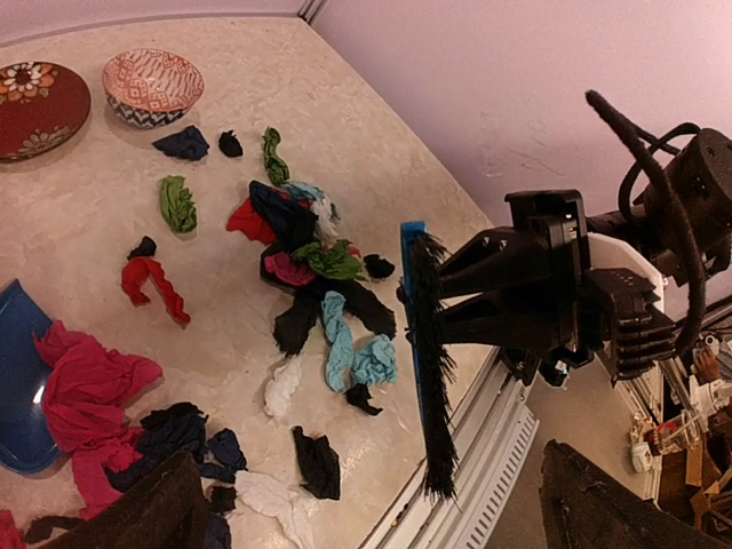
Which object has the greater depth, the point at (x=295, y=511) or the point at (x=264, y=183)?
point at (x=264, y=183)
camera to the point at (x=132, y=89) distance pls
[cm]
38.3
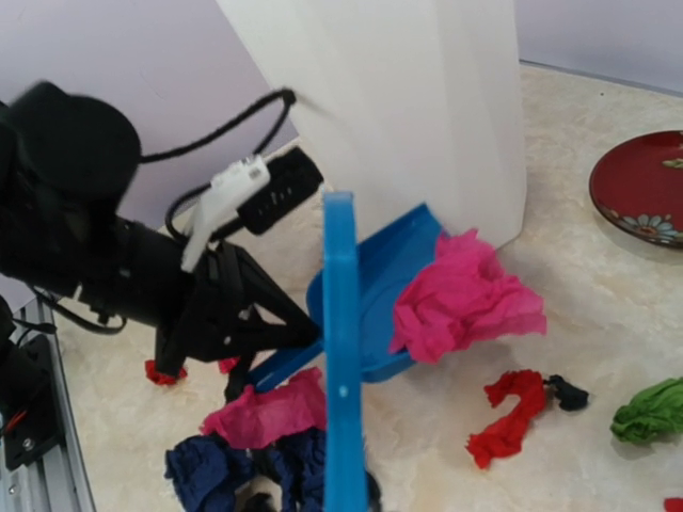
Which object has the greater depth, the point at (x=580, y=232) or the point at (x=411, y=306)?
point at (x=580, y=232)
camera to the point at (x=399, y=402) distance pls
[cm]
38.5
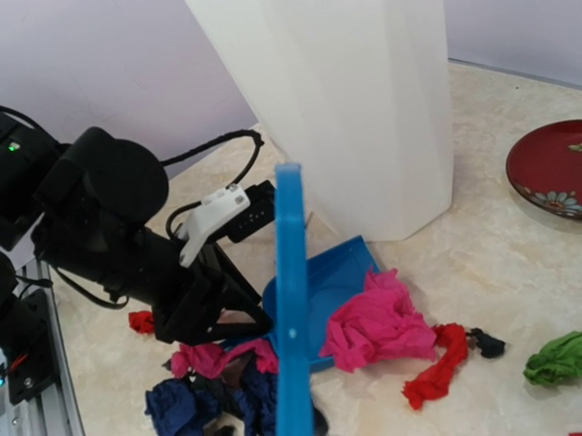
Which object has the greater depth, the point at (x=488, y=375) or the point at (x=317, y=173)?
point at (x=317, y=173)
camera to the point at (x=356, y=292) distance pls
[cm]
42.7
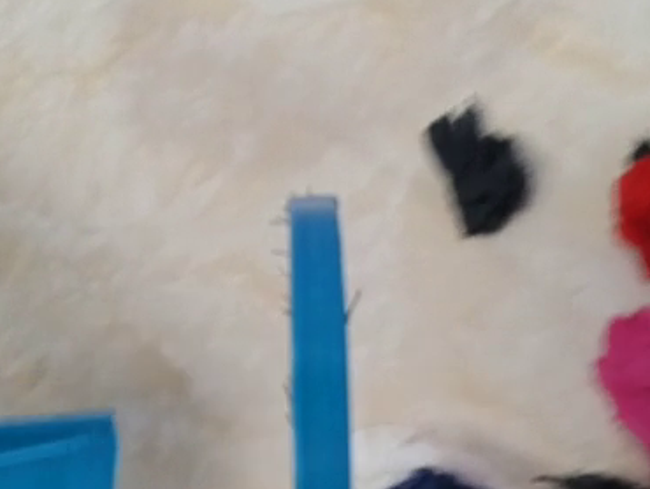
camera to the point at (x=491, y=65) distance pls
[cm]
34.5
